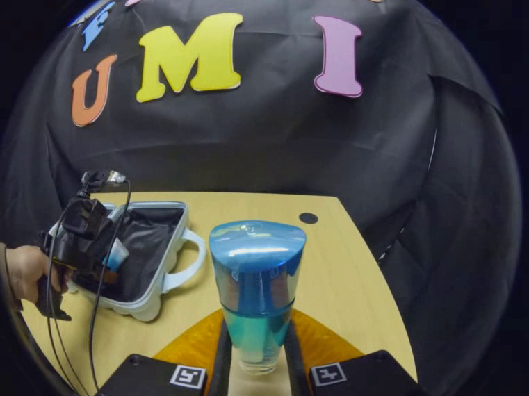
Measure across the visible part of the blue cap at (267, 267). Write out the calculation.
Real size ≈ 3.4 cm
Edge pixels: (214, 267), (298, 267)
Size in pixels = 298 − 214 = 84 px
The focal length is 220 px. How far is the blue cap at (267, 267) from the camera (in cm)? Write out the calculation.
Depth = focal length × real size ÷ size in pixels = 220 × 3.4 ÷ 84 = 8.9 cm
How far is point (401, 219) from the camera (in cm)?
77.5
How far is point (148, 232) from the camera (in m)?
0.498
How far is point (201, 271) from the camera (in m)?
0.434
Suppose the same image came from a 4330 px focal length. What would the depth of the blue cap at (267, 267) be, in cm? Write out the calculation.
Depth = focal length × real size ÷ size in pixels = 4330 × 3.4 ÷ 84 = 175.3 cm
